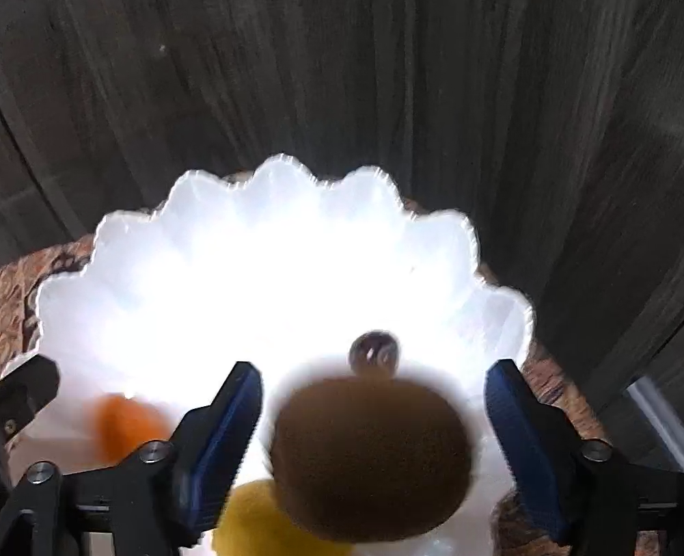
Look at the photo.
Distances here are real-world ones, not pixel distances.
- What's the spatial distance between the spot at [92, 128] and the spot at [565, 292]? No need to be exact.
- Approx. 47 cm
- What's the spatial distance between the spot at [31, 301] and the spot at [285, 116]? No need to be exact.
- Approx. 32 cm
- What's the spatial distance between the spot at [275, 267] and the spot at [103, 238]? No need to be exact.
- Approx. 12 cm
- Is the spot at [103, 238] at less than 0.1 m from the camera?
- Nope
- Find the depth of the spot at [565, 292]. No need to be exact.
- Approx. 32 cm
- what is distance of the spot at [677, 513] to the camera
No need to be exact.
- Approx. 5 cm
